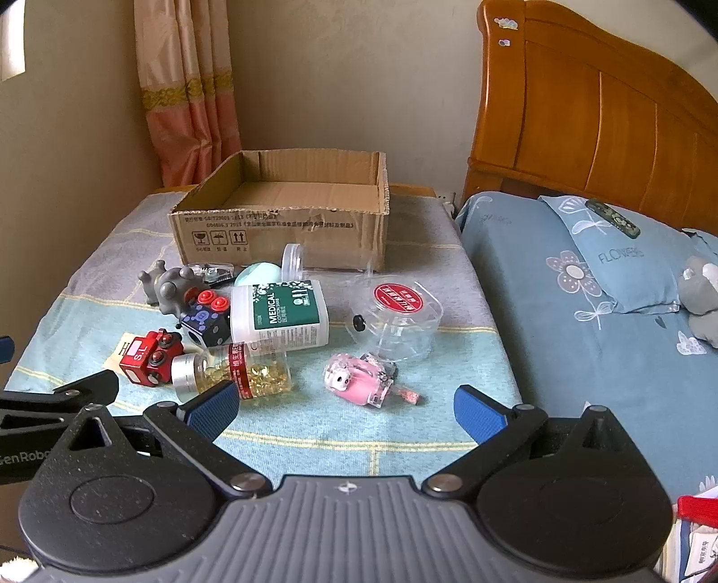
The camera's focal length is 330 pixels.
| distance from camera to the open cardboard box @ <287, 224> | 34.4 cm |
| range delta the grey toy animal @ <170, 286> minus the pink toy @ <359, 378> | 4.3 cm |
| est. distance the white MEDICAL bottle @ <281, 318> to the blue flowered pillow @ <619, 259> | 70.0 cm |
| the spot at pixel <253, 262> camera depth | 38.0 cm |
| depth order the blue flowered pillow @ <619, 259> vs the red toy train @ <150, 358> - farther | the blue flowered pillow |
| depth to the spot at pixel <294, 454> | 22.9 cm |
